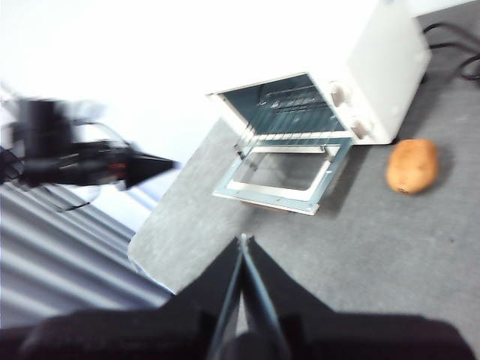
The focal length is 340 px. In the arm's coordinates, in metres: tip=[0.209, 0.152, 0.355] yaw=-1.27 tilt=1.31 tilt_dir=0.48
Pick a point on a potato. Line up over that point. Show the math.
Potato: at (412, 166)
Going straight down, the gripper lands: below the image
Error right in the image: about 0.092 m
Error up in the image: about 0.281 m
Image right, in the arm's axes = (cos(yaw), sin(yaw)) = (cos(-1.27), sin(-1.27)) = (0.296, -0.955)
Image up, in the arm's axes = (-sin(yaw), cos(yaw)) = (0.955, 0.296)
Move = error right * image right + error up * image up = 0.092 * (0.296, -0.955) + 0.281 * (0.955, 0.296) = (0.296, -0.005) m
Target = tip + move = (0.209, 0.152) + (0.296, -0.005) = (0.505, 0.147) m
Distance to move = sqrt(0.296^2 + (-0.005)^2) = 0.296 m
Lined up before the move (within 0.02 m)? 0.296 >= 0.02, so no
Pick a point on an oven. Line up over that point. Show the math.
Oven: at (375, 67)
Going straight down, the gripper lands: below the image
Error right in the image: about 0.110 m
Error up in the image: about 0.395 m
Image right, in the arm's axes = (cos(yaw), sin(yaw)) = (cos(-1.27), sin(-1.27)) = (0.296, -0.955)
Image up, in the arm's axes = (-sin(yaw), cos(yaw)) = (0.955, 0.296)
Move = error right * image right + error up * image up = 0.110 * (0.296, -0.955) + 0.395 * (0.955, 0.296) = (0.410, 0.012) m
Target = tip + move = (0.209, 0.152) + (0.410, 0.012) = (0.619, 0.164) m
Distance to move = sqrt(0.410^2 + 0.012^2) = 0.410 m
Lined up before the move (within 0.02 m)? 0.410 >= 0.02, so no
